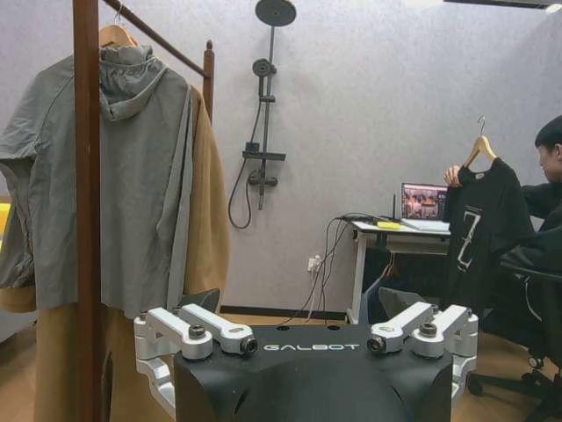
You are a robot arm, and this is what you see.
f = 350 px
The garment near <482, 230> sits 1.2 m from the camera.
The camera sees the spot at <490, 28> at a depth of 2.2 m.
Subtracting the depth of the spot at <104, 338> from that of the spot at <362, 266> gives 1.2 m.
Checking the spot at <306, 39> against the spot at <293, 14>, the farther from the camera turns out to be the spot at <306, 39>.
